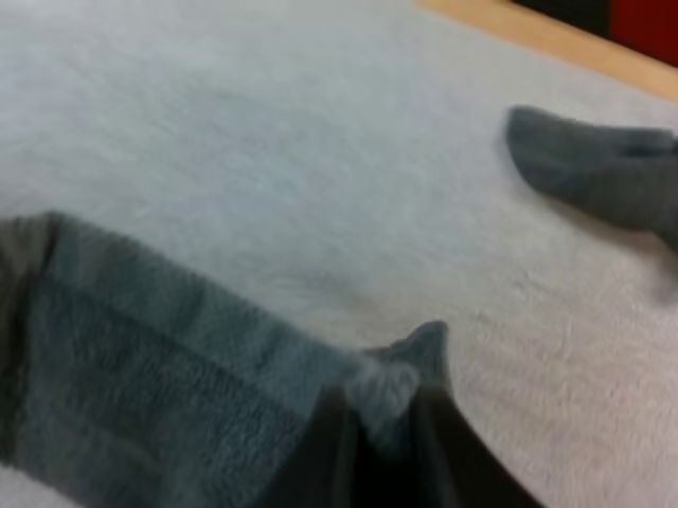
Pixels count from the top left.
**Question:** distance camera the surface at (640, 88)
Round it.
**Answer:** 20 inches.

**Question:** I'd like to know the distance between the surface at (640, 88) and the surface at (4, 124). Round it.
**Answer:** 19 inches.

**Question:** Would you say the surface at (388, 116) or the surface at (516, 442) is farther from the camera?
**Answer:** The surface at (388, 116).

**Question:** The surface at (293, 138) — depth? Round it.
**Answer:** 19 inches.

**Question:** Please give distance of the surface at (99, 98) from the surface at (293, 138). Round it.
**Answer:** 6 inches.

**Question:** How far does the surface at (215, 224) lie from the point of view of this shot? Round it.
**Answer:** 18 inches.

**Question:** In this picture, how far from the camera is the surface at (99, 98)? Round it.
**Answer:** 19 inches.

